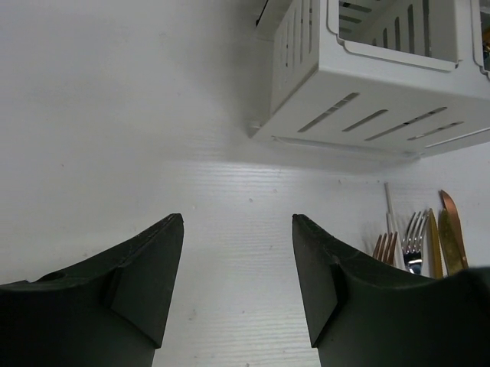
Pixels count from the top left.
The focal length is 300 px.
On which side should I place a label so it stays clear of the white container located at (407, 95), right or left?
left
Would the part of the white container located at (407, 95) survive a crop that discards the right half of the image?
no
